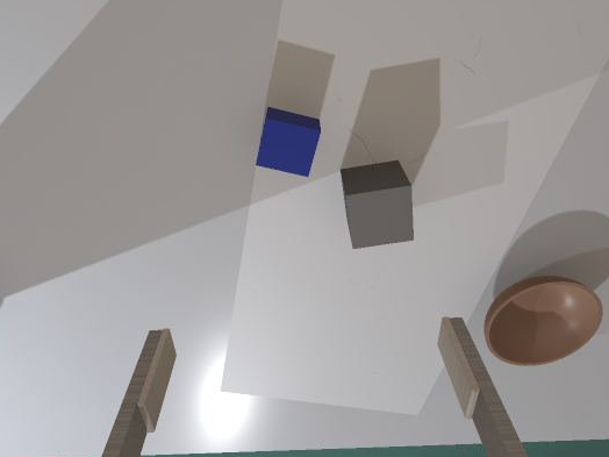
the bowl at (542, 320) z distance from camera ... 37.1cm
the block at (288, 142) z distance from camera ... 26.5cm
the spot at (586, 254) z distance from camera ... 34.1cm
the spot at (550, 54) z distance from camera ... 26.3cm
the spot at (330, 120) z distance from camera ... 28.2cm
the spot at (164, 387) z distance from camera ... 12.6cm
